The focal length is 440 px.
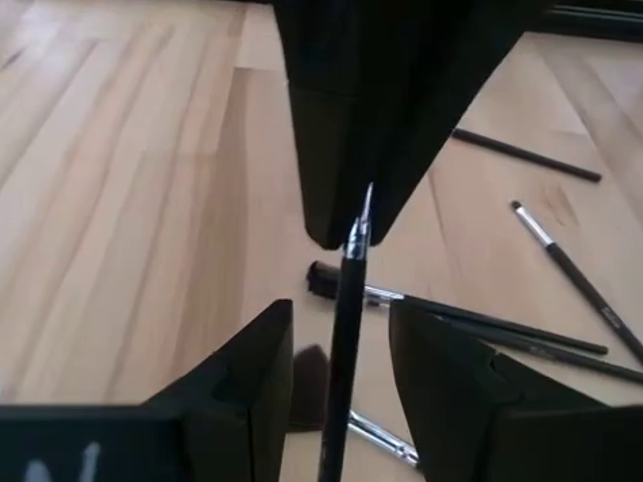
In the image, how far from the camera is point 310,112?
0.092m

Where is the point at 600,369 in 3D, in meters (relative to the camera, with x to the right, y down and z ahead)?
(0.134, 0.062, 0.213)

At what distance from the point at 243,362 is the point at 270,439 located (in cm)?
1.6

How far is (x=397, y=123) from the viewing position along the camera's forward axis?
9.2 cm

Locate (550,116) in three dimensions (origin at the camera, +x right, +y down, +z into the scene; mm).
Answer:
(180, -98, 351)

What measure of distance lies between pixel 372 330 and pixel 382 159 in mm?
134

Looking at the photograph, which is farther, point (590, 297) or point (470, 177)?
point (470, 177)

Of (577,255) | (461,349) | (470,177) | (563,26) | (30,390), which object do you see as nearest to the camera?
(461,349)

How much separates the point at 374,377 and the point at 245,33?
1.028 ft

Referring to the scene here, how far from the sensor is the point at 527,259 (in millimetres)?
254

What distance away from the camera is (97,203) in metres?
0.241

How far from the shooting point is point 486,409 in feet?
0.201

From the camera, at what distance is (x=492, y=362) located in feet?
0.236

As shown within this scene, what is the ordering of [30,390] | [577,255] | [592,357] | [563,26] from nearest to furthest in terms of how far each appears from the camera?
[30,390] < [592,357] < [577,255] < [563,26]

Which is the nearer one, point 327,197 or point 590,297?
point 327,197

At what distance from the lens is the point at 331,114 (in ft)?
0.283

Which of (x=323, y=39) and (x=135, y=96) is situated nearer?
(x=323, y=39)

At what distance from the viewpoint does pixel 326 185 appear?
0.310ft

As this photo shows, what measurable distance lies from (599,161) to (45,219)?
364 mm

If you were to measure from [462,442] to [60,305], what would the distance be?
0.643ft

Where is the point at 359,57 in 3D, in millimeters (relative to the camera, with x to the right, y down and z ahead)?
(7, -33, 78)

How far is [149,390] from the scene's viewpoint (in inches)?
7.17

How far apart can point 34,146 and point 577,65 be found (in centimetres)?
45.0
